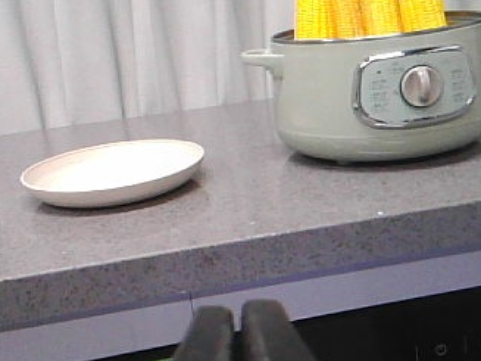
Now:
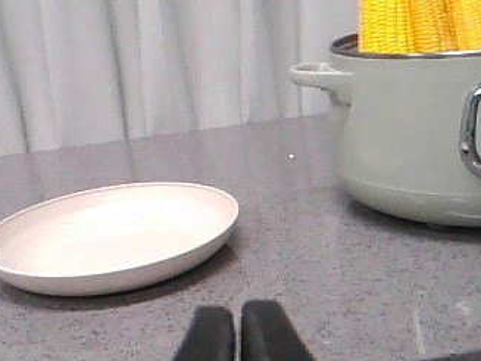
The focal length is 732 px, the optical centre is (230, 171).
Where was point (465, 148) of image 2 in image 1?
[356, 105]
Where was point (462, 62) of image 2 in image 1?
[357, 45]
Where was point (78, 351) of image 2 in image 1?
[93, 234]
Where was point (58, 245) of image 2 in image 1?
[75, 180]
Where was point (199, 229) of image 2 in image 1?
[176, 168]
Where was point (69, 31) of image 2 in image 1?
[78, 30]
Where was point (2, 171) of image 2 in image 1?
[25, 141]
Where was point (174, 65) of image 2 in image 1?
[162, 57]
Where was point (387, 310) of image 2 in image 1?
[296, 207]
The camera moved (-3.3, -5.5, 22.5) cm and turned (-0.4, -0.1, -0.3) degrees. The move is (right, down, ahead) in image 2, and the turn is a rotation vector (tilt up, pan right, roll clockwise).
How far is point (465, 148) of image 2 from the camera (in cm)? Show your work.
In image 1: (356, 105)
Lens distortion: small
Corrected for the turn = (356, 105) rotated by (0.4, 0.1, 0.3) degrees = (358, 100)
Shift in x = 358 - 465 = -107 px
Pixels from centre = 358 - 230 = 128 px
Depth = (focal length * move right - pixels from centre * move ahead) / shift = (732 * (-3.3) - 128 * 22.5) / (-107) = (-2415.6 - 2880) / (-107) = -5295.6 / (-107) = 49.5 cm
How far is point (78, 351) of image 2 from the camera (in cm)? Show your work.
In image 1: (93, 234)
Lens distortion: small
Corrected for the turn = (93, 234) rotated by (0.4, 0.1, 0.3) degrees = (94, 228)
Shift in y = 228 - 351 = -123 px
Pixels from centre = 228 - 171 = 57 px
Depth = (focal length * move down - pixels from centre * move ahead) / shift = (732 * (-5.5) - 57 * 22.5) / (-123) = (-4026 - 1282.5) / (-123) = -5308.5 / (-123) = 43.2 cm
